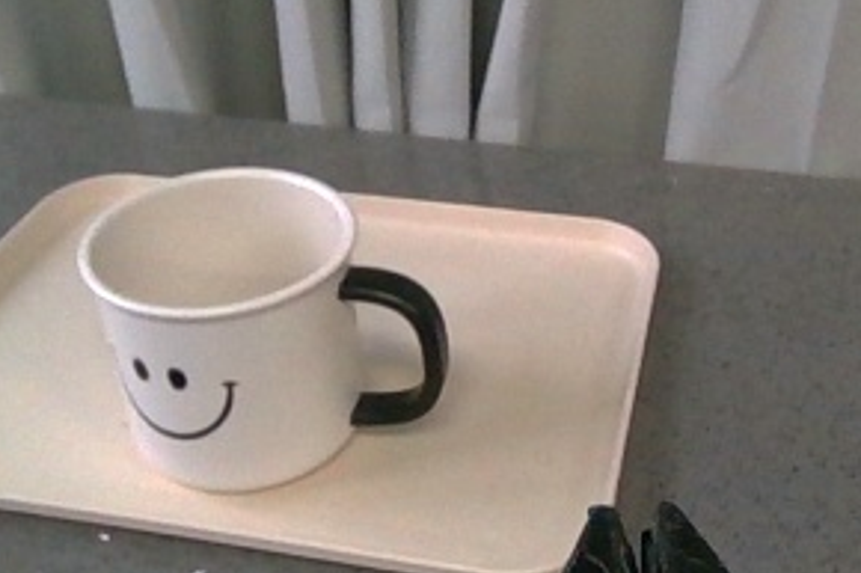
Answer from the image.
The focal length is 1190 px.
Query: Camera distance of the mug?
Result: Roughly 442 millimetres.
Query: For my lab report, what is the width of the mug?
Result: Roughly 97 millimetres.
